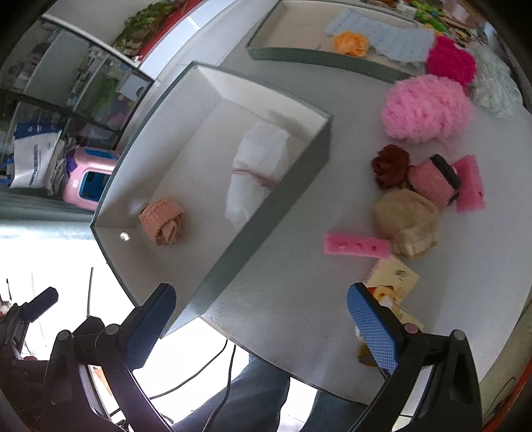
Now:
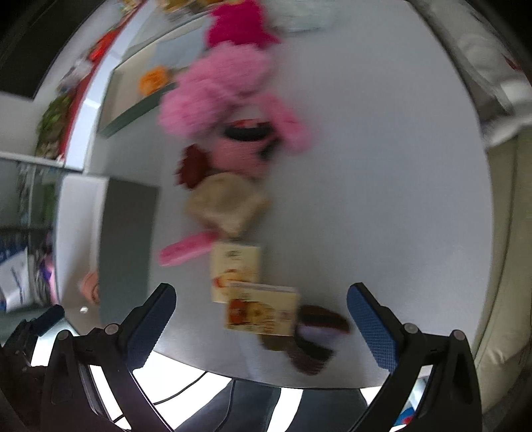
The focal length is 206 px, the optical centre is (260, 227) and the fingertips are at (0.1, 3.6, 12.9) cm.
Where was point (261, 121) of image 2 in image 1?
[455, 170]
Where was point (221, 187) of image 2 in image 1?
[425, 212]
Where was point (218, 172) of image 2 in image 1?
[413, 191]
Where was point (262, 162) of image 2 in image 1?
[443, 205]
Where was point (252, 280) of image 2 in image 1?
[398, 302]
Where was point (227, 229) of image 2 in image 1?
[409, 251]
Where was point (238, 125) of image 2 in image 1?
[447, 163]
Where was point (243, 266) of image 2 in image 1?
[400, 287]
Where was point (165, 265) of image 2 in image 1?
[330, 252]
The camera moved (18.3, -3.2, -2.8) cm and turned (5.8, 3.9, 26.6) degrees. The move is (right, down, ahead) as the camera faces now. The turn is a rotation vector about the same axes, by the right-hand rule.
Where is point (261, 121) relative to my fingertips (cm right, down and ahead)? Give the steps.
In image 1: (455, 170)
Lens distortion: too large to triangulate
Depth by eye ≈ 21.7 cm
Right of the camera ≈ 0.1 cm
Down from the camera ≈ -12.4 cm
From the fingertips = (right, down, depth) - fingertips = (0.1, -12.4, 21.7) - (0.1, 3.6, 12.9) = (0.0, -16.0, 8.8) cm
Between the fingers? no
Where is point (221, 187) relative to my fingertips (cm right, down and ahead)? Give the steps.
In image 1: (425, 212)
Lens distortion: too large to triangulate
Depth by eye ≈ 20.8 cm
Right of the camera ≈ -4.0 cm
Down from the camera ≈ -4.2 cm
From the fingertips = (right, down, depth) - fingertips = (-4.0, -4.2, 20.8) - (0.1, 3.6, 12.9) = (-4.1, -7.8, 7.9) cm
Between the fingers? no
